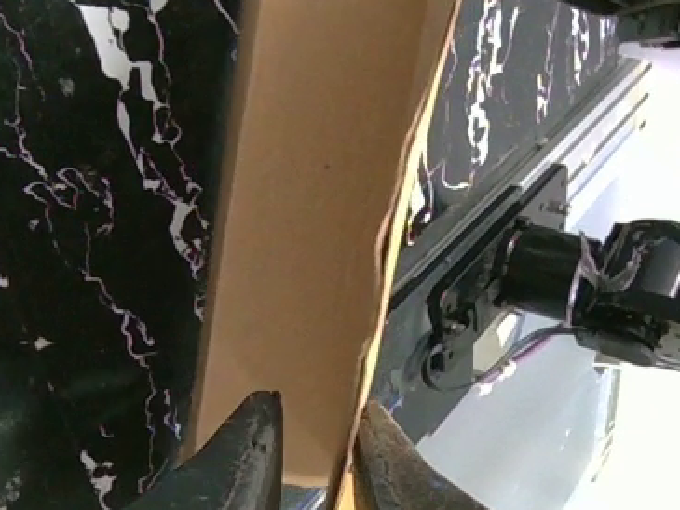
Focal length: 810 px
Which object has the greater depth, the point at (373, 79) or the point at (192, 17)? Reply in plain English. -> The point at (192, 17) is the more distant one.
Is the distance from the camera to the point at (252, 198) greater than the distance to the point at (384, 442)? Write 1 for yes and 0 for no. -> 1
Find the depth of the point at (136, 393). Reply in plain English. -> It's about 319 millimeters away.
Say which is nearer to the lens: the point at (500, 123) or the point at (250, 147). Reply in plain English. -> The point at (250, 147) is closer.
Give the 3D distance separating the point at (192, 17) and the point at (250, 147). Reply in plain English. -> Approximately 110 millimeters.
